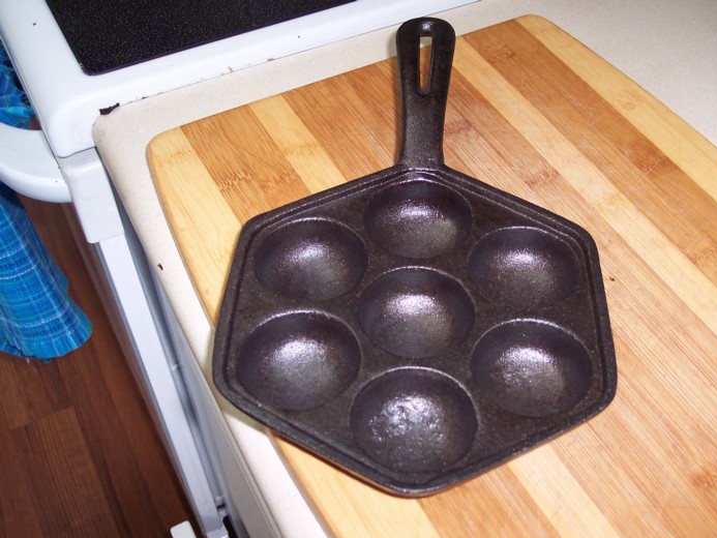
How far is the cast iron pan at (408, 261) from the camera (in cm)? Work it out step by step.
Endpoints: (395, 39), (615, 373)
Real size ≈ 28.8 cm
Apparent size = √((615 − 395)² + (373 − 39)²) = 400 px
Focal length ≈ 790 px
Distance from the camera = focal length × real size ÷ apparent size = 790 × 28.8 ÷ 400 = 56.9 cm
